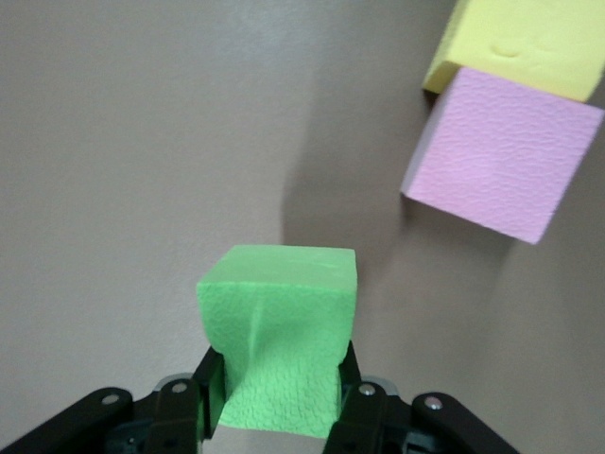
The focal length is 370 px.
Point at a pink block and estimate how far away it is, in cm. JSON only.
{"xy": [503, 146], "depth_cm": 15.7}
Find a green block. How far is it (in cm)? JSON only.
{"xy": [278, 303], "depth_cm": 13.3}
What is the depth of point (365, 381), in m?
0.120
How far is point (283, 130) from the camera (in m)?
0.223
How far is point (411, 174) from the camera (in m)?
0.186
